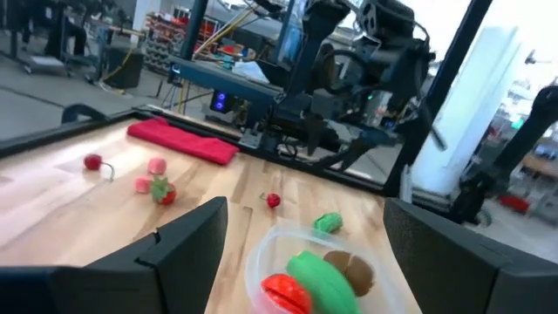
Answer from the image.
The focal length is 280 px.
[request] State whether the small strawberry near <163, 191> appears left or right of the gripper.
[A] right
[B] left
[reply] [B]
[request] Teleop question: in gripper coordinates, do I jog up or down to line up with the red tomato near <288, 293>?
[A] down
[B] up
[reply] [A]
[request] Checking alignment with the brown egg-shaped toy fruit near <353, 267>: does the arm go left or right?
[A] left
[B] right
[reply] [B]
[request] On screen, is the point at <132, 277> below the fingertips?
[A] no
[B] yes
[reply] [B]
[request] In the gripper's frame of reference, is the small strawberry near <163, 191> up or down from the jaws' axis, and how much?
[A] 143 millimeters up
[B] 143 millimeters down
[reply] [B]
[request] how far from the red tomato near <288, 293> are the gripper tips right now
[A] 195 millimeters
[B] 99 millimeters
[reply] [A]
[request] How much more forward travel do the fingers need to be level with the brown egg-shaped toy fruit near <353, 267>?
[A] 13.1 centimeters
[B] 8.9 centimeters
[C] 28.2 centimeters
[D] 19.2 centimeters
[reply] [D]
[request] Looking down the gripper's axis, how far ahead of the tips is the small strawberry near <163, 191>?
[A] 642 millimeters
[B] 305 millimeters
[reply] [B]
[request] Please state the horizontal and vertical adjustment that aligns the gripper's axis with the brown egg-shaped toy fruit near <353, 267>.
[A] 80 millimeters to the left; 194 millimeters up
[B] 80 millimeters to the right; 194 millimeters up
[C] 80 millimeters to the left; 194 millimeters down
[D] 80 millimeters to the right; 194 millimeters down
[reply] [D]
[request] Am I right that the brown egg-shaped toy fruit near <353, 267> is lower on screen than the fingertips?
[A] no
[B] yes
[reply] [B]
